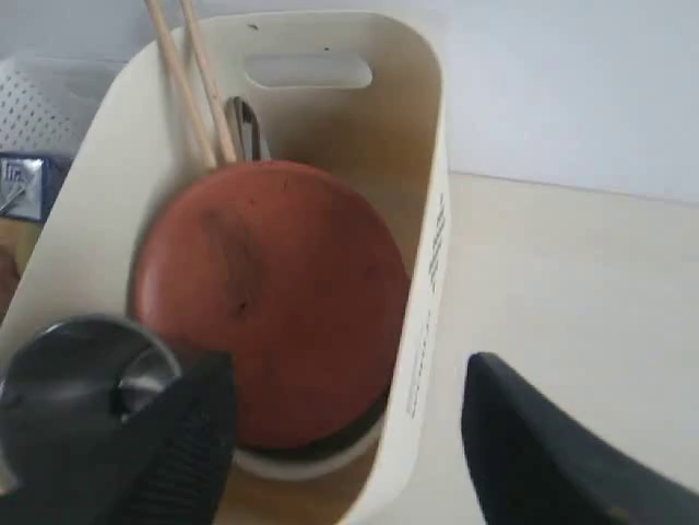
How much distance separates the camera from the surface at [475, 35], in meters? 0.252 meters
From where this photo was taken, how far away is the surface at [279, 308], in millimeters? 276 millimeters
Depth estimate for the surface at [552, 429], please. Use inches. 3.3 inches
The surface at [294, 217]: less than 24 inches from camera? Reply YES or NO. YES
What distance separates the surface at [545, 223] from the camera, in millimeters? 341 millimeters
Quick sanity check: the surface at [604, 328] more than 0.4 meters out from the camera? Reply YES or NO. NO
